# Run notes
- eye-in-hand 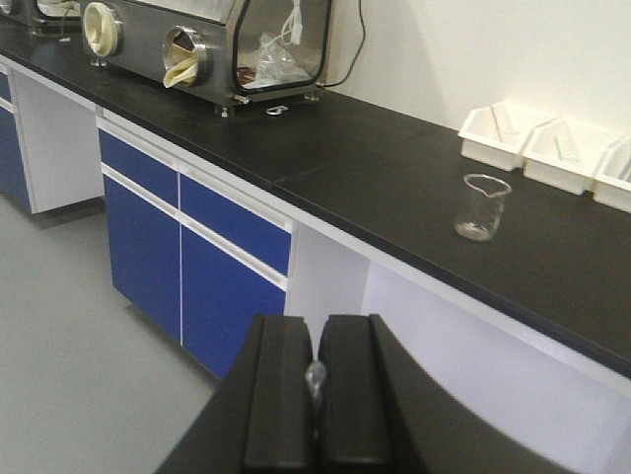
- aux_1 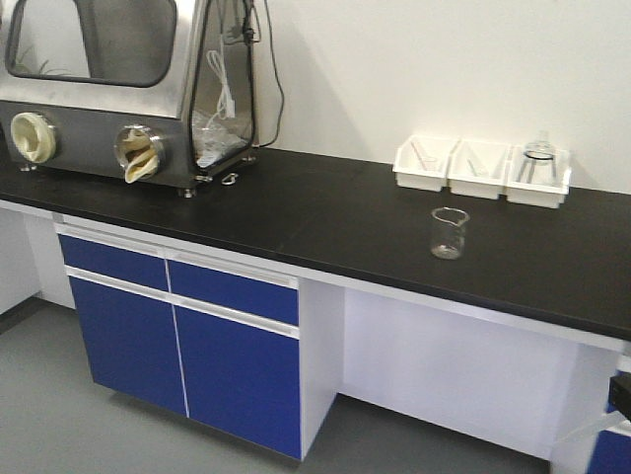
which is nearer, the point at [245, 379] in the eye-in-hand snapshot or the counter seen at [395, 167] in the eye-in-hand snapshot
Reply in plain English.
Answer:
Looking at the point at [245, 379] in the eye-in-hand snapshot and the counter seen at [395, 167] in the eye-in-hand snapshot, the camera sits closer to the point at [245, 379] in the eye-in-hand snapshot.
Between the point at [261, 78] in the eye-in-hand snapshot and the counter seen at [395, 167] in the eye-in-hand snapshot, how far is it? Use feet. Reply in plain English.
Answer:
The straight-line distance between the counter seen at [395, 167] in the eye-in-hand snapshot and the point at [261, 78] in the eye-in-hand snapshot is 1.7 feet.
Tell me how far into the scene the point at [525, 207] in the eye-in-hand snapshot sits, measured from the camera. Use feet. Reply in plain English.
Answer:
From the lens, the point at [525, 207] in the eye-in-hand snapshot is about 3.2 feet away.
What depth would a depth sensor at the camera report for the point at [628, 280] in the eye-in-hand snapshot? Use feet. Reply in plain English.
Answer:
Measured from the camera, the point at [628, 280] in the eye-in-hand snapshot is 2.5 feet away.
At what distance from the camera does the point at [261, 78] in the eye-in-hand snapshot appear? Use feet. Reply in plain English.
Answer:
The camera depth at the point at [261, 78] in the eye-in-hand snapshot is 4.5 feet.
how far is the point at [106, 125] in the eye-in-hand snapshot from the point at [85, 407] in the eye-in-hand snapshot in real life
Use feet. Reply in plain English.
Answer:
The Euclidean distance from the point at [85, 407] in the eye-in-hand snapshot to the point at [106, 125] in the eye-in-hand snapshot measures 2.5 feet.
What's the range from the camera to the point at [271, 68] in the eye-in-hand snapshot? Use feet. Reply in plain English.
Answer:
The distance between the lens and the point at [271, 68] in the eye-in-hand snapshot is 4.5 feet.
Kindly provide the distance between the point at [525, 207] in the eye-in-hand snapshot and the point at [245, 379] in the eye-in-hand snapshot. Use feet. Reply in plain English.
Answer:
The vector from the point at [525, 207] in the eye-in-hand snapshot to the point at [245, 379] in the eye-in-hand snapshot has a length of 3.2 feet.
